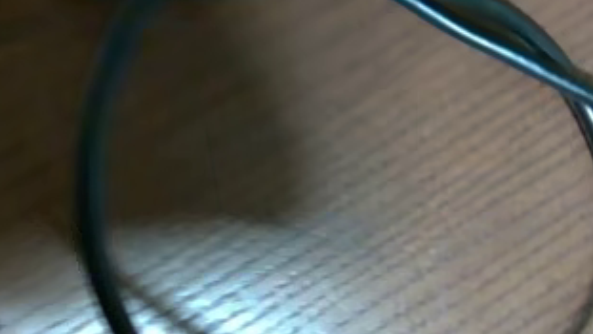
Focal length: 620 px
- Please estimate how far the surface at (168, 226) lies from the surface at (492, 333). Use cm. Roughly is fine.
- 8cm
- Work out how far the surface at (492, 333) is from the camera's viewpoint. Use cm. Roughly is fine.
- 15cm
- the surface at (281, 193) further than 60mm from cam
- yep
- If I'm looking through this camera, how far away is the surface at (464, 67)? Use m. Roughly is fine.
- 0.14m
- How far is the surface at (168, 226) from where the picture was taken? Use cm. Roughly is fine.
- 12cm
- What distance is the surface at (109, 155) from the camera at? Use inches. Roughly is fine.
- 4in
